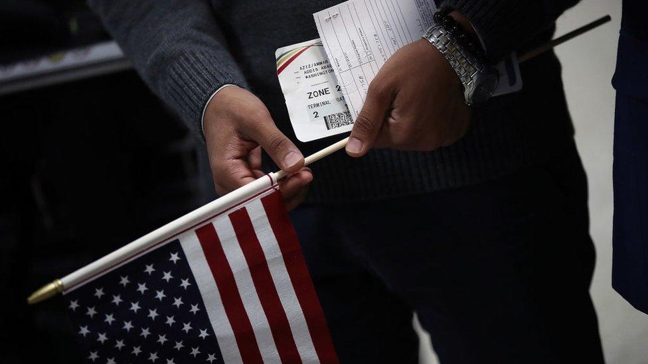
Prompt: To grasp the metal watch bracelet at (457,58), what opening width is needed?
Response: 0.7 inches

Prompt: The small american flag at (208,296) is how far from the camera?
Response: 28.0 inches

Prompt: Please give distance of the sweater cuff at (198,83) from the metal watch bracelet at (457,58).
Response: 8.8 inches

Prompt: Between the wristwatch at (463,58) and the white flag pole at (222,206), who has larger size in reality?
Response: the white flag pole

